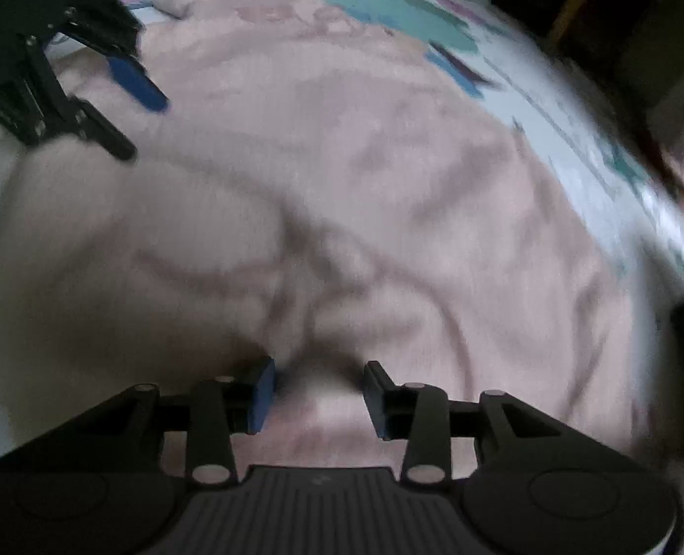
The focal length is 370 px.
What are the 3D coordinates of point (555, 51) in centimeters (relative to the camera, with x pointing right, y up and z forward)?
(62.8, 65.2, 77.5)

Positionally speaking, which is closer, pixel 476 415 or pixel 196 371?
pixel 476 415

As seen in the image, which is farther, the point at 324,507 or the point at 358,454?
the point at 358,454

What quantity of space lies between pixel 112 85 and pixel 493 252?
343 millimetres

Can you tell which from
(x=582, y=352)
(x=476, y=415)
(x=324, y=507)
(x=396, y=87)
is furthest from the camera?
(x=396, y=87)

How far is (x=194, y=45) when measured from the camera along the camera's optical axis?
0.994ft

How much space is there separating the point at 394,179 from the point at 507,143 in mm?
163

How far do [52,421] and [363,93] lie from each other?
355 mm

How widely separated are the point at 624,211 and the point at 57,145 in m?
0.655

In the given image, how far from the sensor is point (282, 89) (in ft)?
0.961

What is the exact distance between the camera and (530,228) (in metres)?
0.284

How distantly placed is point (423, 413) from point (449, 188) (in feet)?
0.758

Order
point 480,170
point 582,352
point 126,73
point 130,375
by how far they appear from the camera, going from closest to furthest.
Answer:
point 130,375, point 126,73, point 582,352, point 480,170

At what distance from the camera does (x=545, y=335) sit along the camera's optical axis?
0.776ft

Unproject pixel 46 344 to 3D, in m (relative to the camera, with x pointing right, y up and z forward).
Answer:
(-0.151, -0.034, 0.139)

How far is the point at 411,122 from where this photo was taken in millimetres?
316

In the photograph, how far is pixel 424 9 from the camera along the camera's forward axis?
593 mm

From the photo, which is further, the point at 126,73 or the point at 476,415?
the point at 126,73

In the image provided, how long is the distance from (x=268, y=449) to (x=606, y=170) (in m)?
0.609

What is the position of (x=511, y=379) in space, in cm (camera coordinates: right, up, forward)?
(10.6, -6.3, 20.5)

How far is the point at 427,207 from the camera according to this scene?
10.27 inches

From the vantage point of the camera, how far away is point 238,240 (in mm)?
201

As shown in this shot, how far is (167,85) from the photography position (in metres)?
0.256
